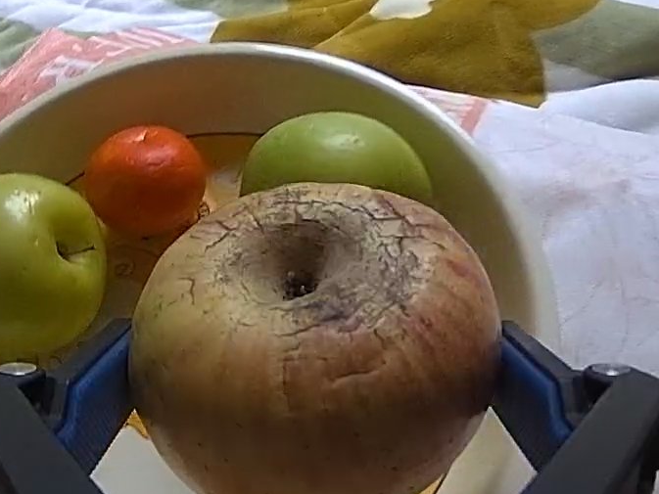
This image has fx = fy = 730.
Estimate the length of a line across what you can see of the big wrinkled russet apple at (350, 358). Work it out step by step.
Physical size ≈ 6.0 cm
Endpoints: (131, 347), (495, 366)
Apparent size = sqrt((495 - 131)^2 + (366 - 347)^2) = 364 px
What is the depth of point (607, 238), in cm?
23.1
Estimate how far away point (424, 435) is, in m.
0.106
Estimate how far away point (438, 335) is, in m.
0.109
